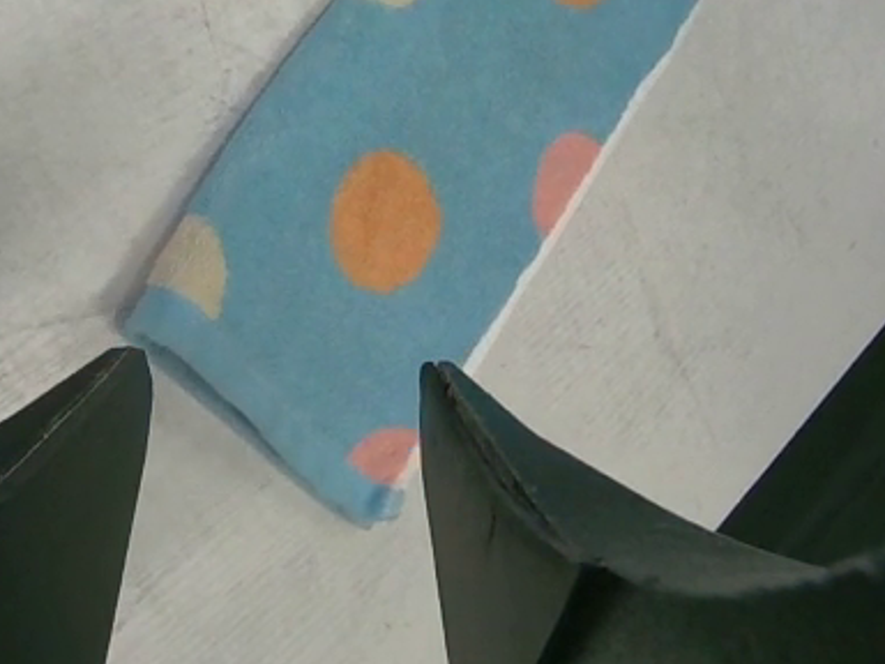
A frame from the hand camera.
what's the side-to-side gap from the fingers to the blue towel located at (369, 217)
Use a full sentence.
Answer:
In the left-right direction, the blue towel located at (369, 217) is displaced from the claw by 2.3 centimetres to the right.
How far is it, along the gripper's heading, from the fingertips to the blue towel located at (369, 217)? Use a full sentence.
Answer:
The axial distance from the jaws to the blue towel located at (369, 217) is 12.6 centimetres.
